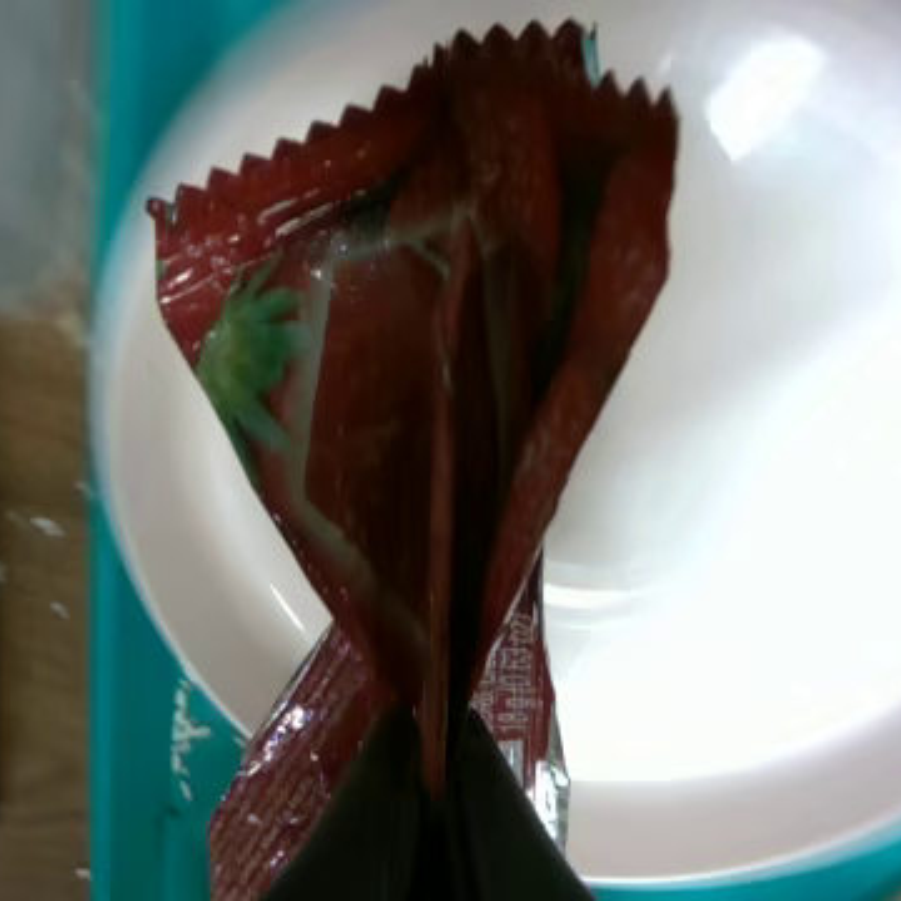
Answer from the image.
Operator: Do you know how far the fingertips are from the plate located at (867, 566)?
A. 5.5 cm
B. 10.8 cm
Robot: B
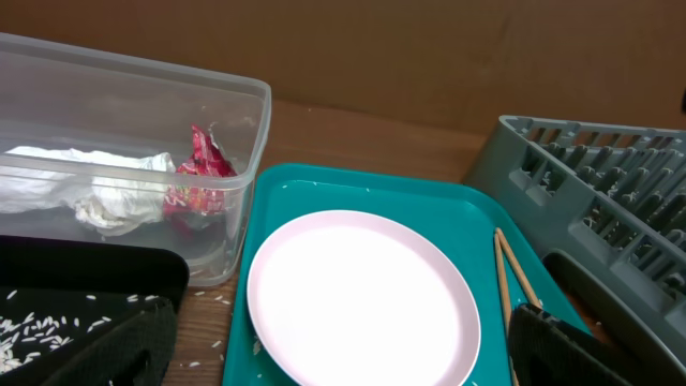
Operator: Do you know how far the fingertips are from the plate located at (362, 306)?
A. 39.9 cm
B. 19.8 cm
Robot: B
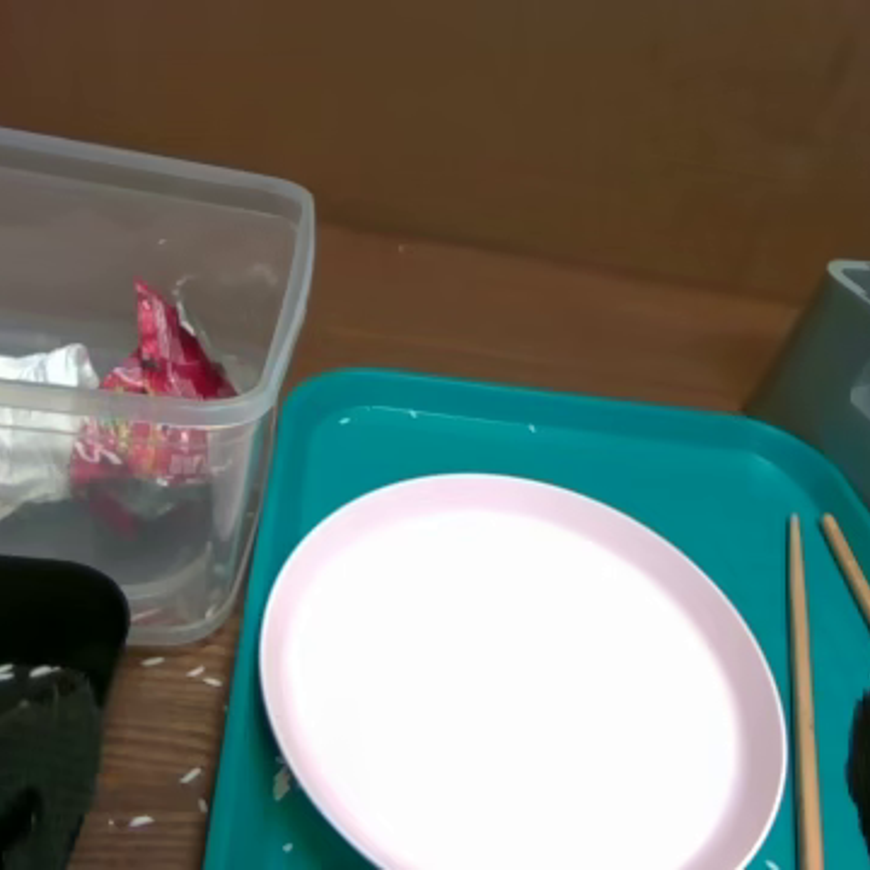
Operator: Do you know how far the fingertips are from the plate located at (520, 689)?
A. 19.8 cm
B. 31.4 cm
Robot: A
